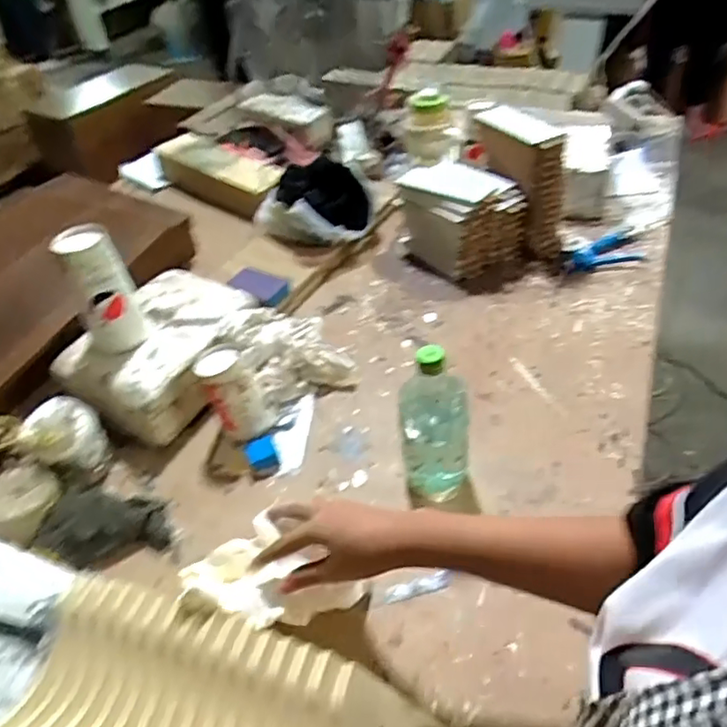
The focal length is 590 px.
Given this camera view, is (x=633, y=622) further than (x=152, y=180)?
No

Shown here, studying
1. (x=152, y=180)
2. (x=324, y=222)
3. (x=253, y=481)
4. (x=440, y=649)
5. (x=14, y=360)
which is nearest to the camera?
(x=440, y=649)

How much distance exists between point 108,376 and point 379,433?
401 millimetres

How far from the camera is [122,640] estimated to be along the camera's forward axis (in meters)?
0.527

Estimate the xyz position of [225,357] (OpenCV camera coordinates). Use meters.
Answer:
(-0.188, -0.008, 0.806)

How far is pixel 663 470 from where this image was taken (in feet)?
6.185

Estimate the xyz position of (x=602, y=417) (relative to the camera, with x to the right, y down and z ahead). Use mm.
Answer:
(326, 74, 808)

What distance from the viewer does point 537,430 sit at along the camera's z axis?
2.653ft

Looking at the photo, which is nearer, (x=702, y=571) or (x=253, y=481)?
(x=702, y=571)

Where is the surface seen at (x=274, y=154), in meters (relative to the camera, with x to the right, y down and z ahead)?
(-0.234, -0.550, 1.562)

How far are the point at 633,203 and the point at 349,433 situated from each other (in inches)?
32.47

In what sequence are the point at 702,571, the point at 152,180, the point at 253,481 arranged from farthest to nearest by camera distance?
the point at 152,180
the point at 253,481
the point at 702,571

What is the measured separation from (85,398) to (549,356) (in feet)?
2.278

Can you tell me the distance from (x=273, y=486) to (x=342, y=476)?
93mm

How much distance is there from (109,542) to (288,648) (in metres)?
0.323

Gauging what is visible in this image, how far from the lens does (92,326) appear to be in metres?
0.871

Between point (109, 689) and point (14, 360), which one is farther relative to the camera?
point (14, 360)

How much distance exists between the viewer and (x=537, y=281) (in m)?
1.079

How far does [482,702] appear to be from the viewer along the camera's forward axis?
562 millimetres

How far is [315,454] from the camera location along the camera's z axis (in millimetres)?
822

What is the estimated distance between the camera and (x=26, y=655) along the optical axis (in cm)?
54.7

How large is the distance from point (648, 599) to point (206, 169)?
1373 millimetres

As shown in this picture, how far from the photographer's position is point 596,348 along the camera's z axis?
3.025 feet
